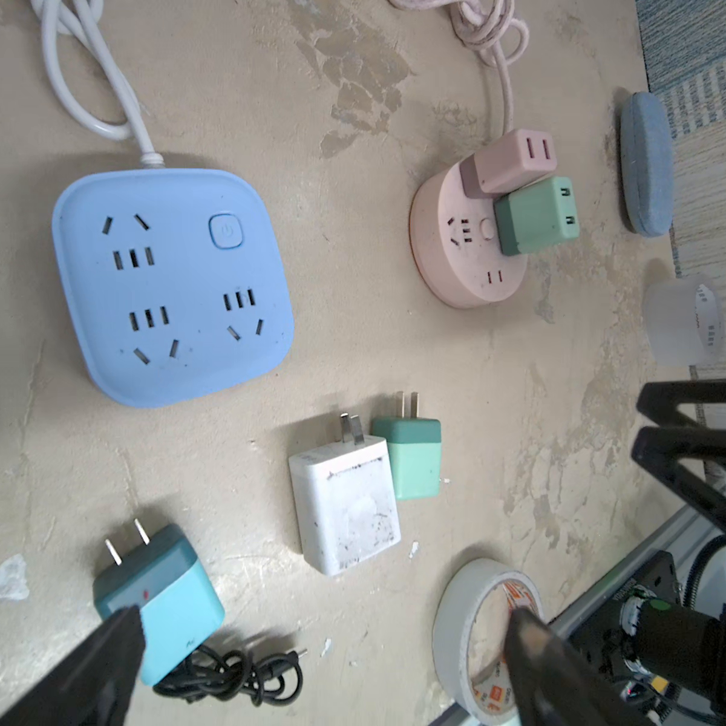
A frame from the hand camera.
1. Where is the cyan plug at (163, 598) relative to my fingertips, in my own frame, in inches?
left 2.7 in, down 3.1 in and forward 2.0 in
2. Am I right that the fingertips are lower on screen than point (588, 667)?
no
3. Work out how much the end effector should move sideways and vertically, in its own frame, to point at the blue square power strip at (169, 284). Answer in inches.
left 2.6 in and up 1.2 in
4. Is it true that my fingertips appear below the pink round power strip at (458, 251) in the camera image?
yes
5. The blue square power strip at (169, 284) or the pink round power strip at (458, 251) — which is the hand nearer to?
the blue square power strip
